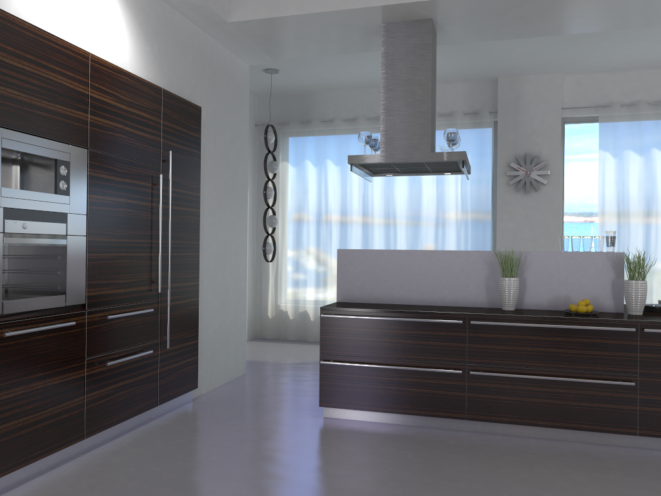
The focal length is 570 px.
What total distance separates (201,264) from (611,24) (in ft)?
13.2

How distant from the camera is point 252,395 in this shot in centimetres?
505

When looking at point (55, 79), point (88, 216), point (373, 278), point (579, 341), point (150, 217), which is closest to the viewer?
point (55, 79)

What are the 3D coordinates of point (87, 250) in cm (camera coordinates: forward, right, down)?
(355, -151, 2)

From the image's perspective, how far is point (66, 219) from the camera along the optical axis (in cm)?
337

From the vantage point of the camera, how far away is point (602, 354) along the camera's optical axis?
3828mm

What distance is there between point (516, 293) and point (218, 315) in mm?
2681

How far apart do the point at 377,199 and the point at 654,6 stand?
3987mm

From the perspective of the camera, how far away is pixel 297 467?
3397 millimetres

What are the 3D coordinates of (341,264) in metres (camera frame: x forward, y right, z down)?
(4.83, 0.10, 0.14)

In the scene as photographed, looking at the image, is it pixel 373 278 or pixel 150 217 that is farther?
pixel 373 278

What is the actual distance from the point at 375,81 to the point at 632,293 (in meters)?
4.52

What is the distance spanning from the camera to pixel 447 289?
4.58 meters

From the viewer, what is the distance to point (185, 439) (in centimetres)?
387

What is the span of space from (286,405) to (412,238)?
3.49 meters

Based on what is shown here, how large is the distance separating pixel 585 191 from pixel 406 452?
490cm

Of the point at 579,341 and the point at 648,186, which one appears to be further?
the point at 648,186

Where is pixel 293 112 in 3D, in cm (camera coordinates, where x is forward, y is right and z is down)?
(817, -53, -194)

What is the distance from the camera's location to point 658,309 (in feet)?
14.0

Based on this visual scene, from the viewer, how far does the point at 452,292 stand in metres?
4.57

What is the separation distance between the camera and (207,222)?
16.8ft

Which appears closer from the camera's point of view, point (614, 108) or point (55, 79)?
point (55, 79)

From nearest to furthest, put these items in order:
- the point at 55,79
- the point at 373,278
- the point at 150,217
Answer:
the point at 55,79 → the point at 150,217 → the point at 373,278
